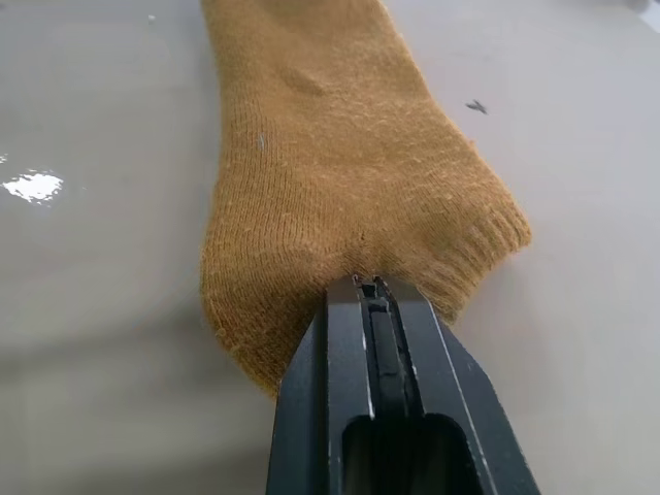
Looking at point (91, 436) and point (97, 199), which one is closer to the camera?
point (91, 436)

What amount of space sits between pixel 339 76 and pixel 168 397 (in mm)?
116

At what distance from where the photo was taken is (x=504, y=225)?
0.108m

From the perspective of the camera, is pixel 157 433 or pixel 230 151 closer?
pixel 157 433

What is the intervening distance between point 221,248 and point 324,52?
94mm

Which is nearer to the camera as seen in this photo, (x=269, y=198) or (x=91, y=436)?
(x=91, y=436)

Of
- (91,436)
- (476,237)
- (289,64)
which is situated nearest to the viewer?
(91,436)

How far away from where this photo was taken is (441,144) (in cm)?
12.6

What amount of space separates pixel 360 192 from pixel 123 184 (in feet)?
0.219

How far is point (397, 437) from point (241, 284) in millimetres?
49

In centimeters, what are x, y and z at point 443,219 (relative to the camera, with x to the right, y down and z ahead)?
(3.2, -0.7, 10.9)

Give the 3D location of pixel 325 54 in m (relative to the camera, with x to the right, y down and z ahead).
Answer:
(0.000, -0.072, 0.151)

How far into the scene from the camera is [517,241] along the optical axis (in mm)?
110

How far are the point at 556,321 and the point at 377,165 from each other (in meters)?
0.068

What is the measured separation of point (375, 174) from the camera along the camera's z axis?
120 millimetres

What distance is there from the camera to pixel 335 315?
0.074 meters

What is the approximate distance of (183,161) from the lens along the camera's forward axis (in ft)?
0.401

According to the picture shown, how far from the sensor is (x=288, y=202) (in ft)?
0.355

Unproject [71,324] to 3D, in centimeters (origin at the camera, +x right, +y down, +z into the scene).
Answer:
(-5.9, 1.8, 9.4)

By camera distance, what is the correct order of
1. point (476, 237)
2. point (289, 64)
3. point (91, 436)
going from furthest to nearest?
point (289, 64) → point (476, 237) → point (91, 436)

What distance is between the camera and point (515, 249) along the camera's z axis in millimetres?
110

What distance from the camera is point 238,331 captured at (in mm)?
90
